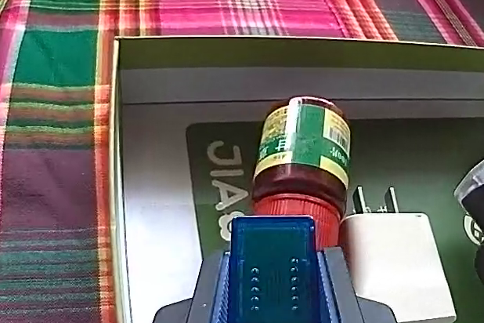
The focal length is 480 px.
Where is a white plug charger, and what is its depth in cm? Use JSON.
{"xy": [397, 273], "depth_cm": 14.4}
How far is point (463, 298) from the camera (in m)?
0.164
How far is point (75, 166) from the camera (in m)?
0.168
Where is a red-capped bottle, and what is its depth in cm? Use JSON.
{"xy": [301, 159], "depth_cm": 15.0}
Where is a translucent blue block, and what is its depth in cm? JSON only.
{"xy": [274, 320], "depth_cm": 10.9}
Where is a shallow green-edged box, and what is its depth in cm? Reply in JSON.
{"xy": [348, 55], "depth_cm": 19.5}
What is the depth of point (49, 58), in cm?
19.8
